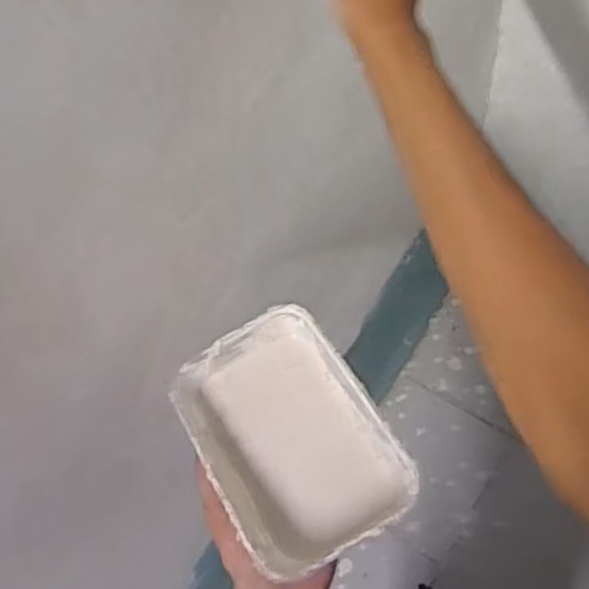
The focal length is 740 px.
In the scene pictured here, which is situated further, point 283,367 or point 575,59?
point 575,59

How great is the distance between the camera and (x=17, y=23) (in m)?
0.33

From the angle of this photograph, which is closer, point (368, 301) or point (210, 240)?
point (210, 240)

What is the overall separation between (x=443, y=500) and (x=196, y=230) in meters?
1.15

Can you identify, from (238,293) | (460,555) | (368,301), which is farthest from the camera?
(460,555)

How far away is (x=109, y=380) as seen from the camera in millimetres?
553

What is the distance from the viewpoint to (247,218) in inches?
24.57

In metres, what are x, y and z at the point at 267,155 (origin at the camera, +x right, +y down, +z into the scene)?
(-0.023, -0.118, 0.622)

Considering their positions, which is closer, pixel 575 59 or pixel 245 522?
pixel 245 522

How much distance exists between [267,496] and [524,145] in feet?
2.97

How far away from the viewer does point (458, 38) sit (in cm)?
93.4

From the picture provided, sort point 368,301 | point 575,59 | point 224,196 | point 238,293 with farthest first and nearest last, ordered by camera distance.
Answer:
point 368,301 → point 575,59 → point 238,293 → point 224,196

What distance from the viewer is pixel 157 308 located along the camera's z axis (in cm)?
56.4

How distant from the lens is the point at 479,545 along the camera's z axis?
1490 millimetres

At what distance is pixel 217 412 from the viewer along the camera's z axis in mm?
549

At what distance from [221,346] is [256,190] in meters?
0.15

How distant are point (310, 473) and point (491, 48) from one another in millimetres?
693

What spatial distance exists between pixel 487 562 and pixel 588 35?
1.03 m

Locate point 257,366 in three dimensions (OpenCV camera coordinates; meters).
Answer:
(-0.028, 0.054, 0.553)

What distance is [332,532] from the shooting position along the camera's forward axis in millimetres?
512

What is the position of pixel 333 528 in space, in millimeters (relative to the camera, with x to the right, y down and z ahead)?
(27, 161, 512)

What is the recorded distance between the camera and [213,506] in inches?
19.96

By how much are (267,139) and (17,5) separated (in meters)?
0.30
